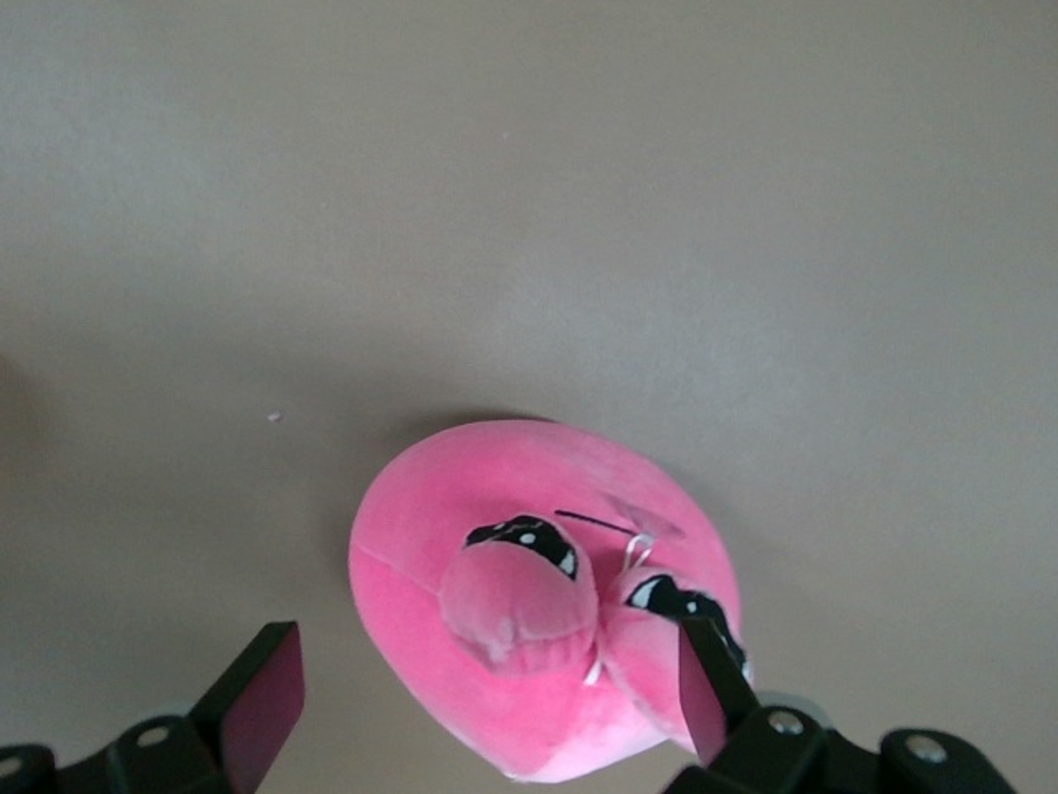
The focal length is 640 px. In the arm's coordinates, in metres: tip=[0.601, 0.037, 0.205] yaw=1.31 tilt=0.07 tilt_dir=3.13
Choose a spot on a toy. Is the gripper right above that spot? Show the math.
Toy: pixel (531, 561)
Going straight down, the gripper lands at: (495, 609)
Offset right in the image ≈ 0.010 m
Offset up in the image ≈ 0.010 m
Image right, in the arm's axes = (cos(yaw), sin(yaw)) = (cos(1.31), sin(1.31)) = (0.258, 0.966)
Image up, in the arm's axes = (-sin(yaw), cos(yaw)) = (-0.966, 0.258)
Move = offset right × image right + offset up × image up = 0.010 × (0.258, 0.966) + 0.010 × (-0.966, 0.258) = (-0.007, 0.012) m
Goal = tip + move = (0.601, 0.037) + (-0.007, 0.012) = (0.594, 0.049) m
Length of the move = √((-0.007)² + 0.012²) = 0.014 m
Lined up (within 0.02 m)? 0.014 < 0.02, so yes
